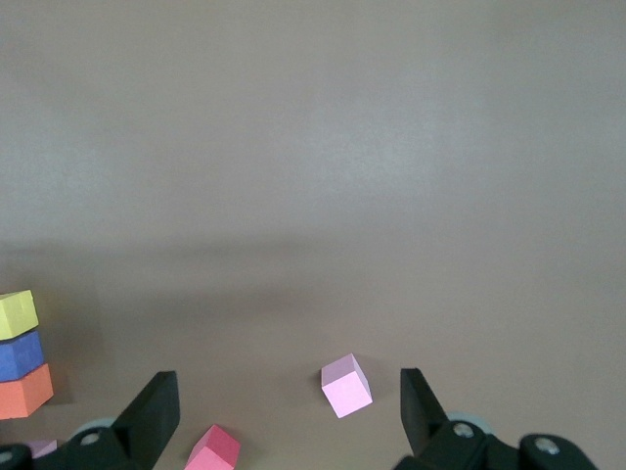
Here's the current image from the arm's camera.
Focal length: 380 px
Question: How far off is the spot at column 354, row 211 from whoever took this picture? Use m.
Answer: approx. 0.611 m

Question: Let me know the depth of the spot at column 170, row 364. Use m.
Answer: approx. 0.644 m

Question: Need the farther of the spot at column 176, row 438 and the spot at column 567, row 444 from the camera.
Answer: the spot at column 176, row 438

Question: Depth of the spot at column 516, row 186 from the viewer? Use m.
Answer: approx. 0.605 m

